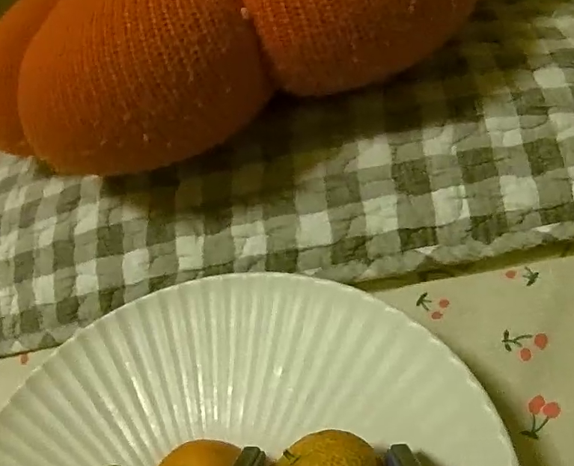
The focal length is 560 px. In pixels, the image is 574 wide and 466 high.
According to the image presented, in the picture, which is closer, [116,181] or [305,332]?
[305,332]

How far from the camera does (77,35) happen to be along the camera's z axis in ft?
0.778

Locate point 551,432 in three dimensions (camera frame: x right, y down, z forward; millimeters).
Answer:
(93, 68, 171)

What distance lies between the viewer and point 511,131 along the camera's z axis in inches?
9.31

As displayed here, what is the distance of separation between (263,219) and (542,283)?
12.7 centimetres

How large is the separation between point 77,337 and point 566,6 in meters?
0.342

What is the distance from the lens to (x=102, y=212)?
290 millimetres

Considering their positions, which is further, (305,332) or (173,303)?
(173,303)

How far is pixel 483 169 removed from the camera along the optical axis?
232 mm

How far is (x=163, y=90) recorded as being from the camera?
0.748 feet

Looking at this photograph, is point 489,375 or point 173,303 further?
point 173,303

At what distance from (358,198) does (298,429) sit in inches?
4.18

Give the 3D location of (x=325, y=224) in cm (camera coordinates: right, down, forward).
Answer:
(1.7, -0.4, 24.7)

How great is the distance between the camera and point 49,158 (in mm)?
262

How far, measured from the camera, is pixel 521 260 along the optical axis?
0.710 feet

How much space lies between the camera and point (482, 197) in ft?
0.747

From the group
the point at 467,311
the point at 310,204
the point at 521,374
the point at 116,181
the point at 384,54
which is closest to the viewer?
the point at 521,374

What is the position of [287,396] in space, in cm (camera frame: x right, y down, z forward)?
(0.0, 5.9, 19.5)

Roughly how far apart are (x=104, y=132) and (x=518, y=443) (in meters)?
0.213

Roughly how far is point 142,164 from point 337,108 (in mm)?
99

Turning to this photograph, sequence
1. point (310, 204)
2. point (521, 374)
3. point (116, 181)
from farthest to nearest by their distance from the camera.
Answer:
point (116, 181)
point (310, 204)
point (521, 374)

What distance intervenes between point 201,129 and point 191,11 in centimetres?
5.3

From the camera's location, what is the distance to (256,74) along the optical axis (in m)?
0.233
